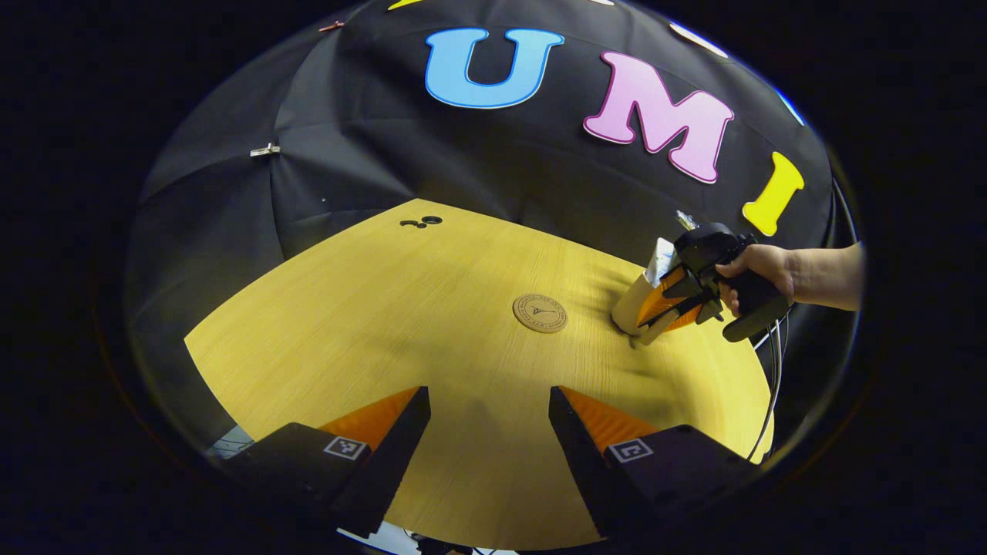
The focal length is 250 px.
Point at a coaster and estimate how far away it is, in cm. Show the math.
Pixel: (540, 313)
Opposite edges: (512, 304), (566, 322)
Span in pixels = sqrt((566 - 512)^2 + (322 - 304)^2) = 57 px
Real span: about 9.1 cm
Distance from the camera = focal length * real span / span in pixels = 250 * 9.1 / 57 = 39.9 cm
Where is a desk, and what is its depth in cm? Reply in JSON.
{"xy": [432, 324], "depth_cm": 31.5}
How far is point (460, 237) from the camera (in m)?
0.544
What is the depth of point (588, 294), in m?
0.445
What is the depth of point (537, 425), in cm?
21.7
